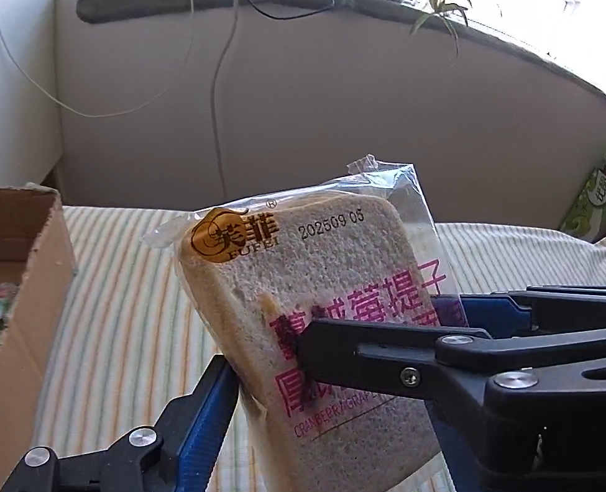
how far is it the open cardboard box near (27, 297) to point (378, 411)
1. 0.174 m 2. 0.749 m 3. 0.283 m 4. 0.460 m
1. 0.174 m
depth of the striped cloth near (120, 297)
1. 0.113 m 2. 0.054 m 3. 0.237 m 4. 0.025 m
3. 0.237 m
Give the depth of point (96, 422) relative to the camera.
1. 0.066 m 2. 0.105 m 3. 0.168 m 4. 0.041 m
3. 0.168 m
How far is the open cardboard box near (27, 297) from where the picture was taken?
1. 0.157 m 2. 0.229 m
1. 0.157 m
